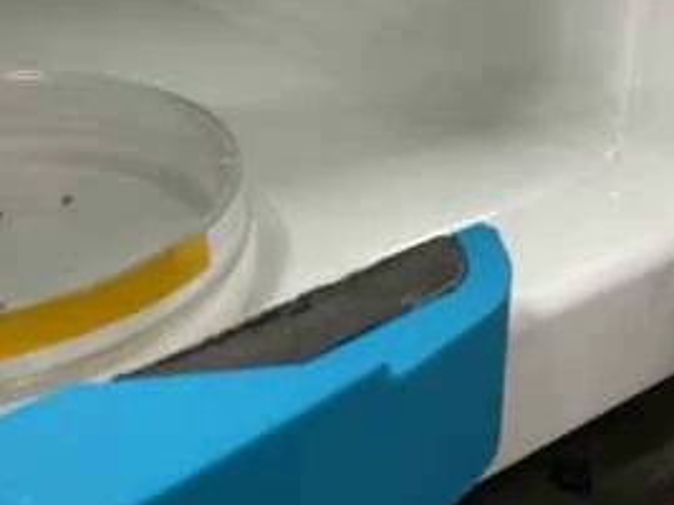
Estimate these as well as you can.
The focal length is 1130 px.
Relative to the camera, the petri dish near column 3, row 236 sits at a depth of 0.212 meters.
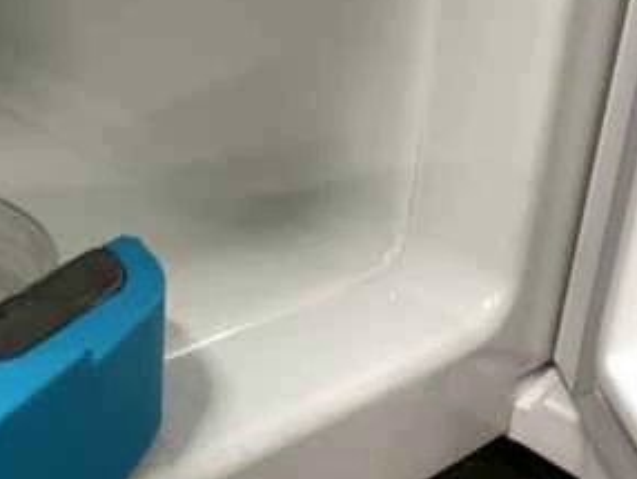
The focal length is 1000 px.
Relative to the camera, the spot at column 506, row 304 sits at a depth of 0.230 meters.
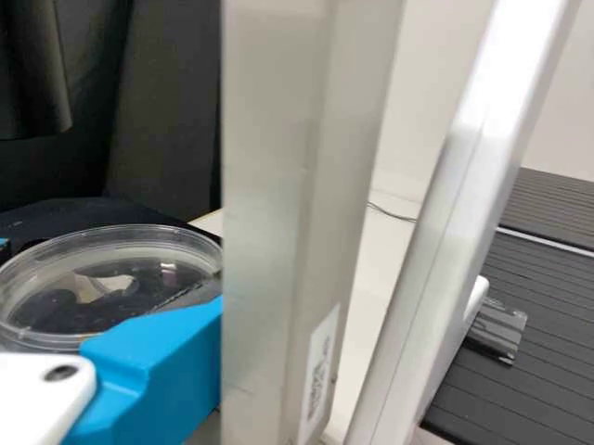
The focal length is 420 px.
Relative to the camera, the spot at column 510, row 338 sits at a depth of 0.235 meters.
